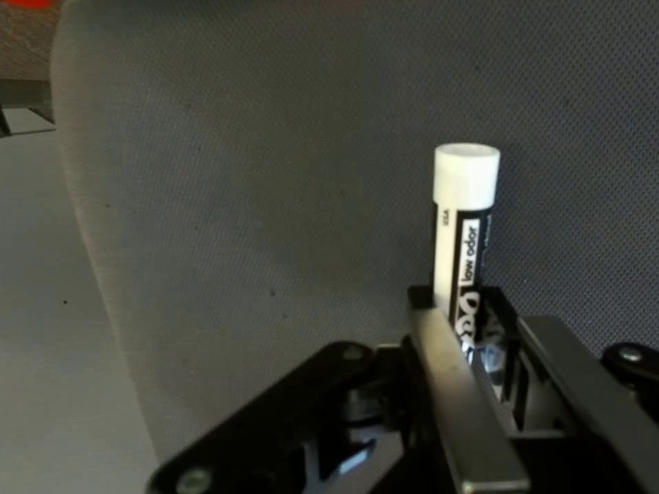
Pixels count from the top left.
> What is the depth value of the chair at [266, 171]?
1: 32.7 centimetres
2: 19.5 centimetres
2
> Tell me the distance between the camera and the marker at [461, 239].
1: 6.4 centimetres
2: 3.0 centimetres
3: 14.0 centimetres
3
> What's the distance between the spot at pixel [198, 210] and the spot at pixel [88, 268]?
1: 40.1 centimetres
2: 63.3 centimetres
2
> How much distance separates the camera from the spot at pixel [16, 213]?
1: 41.6 centimetres
2: 78.7 centimetres
2
> Tell me if the spot at pixel [154, 324] is beyond 10 centimetres from the camera.
1: No
2: Yes
2
> Along the viewing direction, how far away is the spot at pixel [69, 82]?
1: 20.8 centimetres
2: 3.6 centimetres
3: 11.6 centimetres
4: 6.5 centimetres
1
